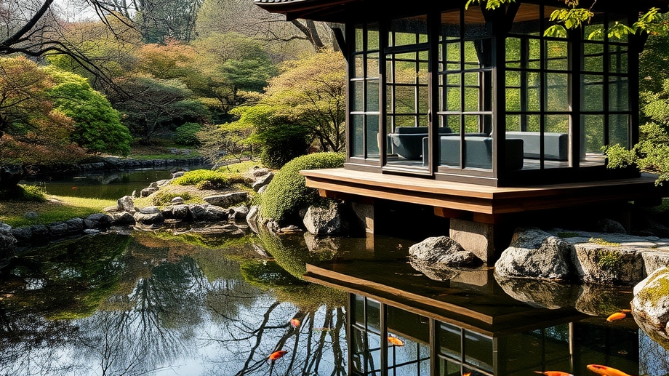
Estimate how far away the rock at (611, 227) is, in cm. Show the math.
Endpoints: (596, 229), (626, 230)
Real size ≈ 33.8 cm
Size in pixels = sqrt((626 - 596)^2 + (230 - 229)^2) = 30 px
Focal length ≈ 640 px
Distance = focal length * real size / size in pixels = 640 * 33.8 / 30 = 721.1 cm
